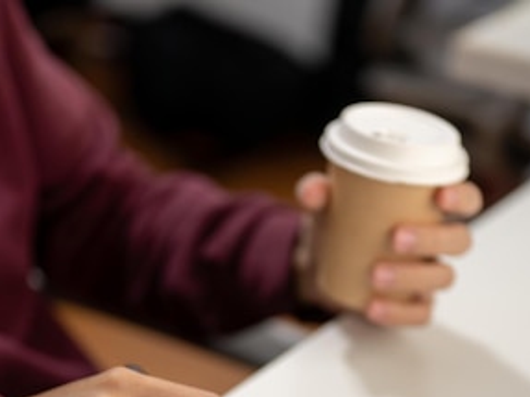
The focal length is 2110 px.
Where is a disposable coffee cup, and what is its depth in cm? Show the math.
Location: (379, 189)
Opposite edges: (325, 298), (418, 109)
Apparent size = √((418 − 325)² + (298 − 109)²) = 211 px
Real size ≈ 11.8 cm
Distance = focal length × real size ÷ apparent size = 2110 × 11.8 ÷ 211 = 118.0 cm
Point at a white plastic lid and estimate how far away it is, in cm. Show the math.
Location: (396, 144)
Opposite edges: (325, 130), (468, 159)
Apparent size = √((468 − 325)² + (159 − 130)²) = 146 px
Real size ≈ 8.1 cm
Distance = focal length × real size ÷ apparent size = 2110 × 8.1 ÷ 146 = 117.1 cm
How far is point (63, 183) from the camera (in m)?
1.42
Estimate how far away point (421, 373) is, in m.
1.19
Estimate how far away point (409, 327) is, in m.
1.23
